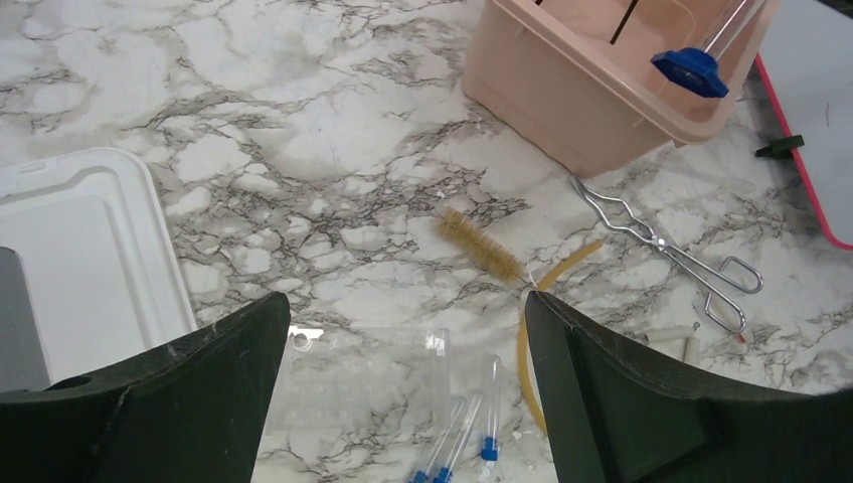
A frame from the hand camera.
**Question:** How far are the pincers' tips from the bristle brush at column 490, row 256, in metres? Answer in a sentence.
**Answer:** The bristle brush at column 490, row 256 is 0.244 m away.

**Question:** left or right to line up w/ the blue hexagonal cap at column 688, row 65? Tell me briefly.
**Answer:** My answer: right.

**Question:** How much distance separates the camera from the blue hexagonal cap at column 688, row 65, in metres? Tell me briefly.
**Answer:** Around 0.297 m.

